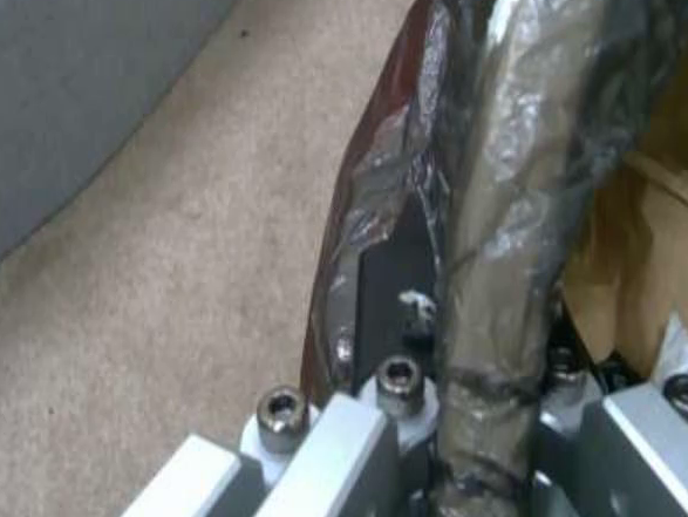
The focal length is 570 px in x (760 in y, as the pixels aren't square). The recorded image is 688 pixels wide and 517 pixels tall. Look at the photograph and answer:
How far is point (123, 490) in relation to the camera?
40.5 cm

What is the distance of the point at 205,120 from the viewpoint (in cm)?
59.9

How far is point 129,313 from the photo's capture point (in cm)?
47.7

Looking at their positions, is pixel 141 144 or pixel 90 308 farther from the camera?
pixel 141 144

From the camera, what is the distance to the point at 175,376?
0.450 m

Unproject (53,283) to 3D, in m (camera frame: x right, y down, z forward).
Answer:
(-0.248, 0.015, 0.492)

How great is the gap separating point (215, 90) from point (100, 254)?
19.3 cm

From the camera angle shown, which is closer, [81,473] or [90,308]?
[81,473]

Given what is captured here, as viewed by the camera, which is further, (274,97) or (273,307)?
(274,97)

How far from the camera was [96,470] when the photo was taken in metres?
0.412

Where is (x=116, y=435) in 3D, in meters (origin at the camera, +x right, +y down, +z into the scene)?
(-0.167, 0.098, 0.426)

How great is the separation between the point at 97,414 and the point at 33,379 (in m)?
0.060

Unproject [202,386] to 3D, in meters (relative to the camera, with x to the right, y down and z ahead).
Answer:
(-0.109, 0.074, 0.446)

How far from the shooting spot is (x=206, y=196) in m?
0.545

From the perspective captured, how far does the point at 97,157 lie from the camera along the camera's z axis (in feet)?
1.799

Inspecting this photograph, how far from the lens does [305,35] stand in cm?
68.1

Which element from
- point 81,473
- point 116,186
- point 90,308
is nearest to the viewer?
point 81,473

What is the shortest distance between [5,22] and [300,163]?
10.30 inches

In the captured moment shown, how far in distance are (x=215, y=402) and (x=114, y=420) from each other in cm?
7.4

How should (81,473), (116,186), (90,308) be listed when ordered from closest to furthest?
(81,473)
(90,308)
(116,186)

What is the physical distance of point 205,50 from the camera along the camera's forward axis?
65.9 cm

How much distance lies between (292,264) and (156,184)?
0.152 metres

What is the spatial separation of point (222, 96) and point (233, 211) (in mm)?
133
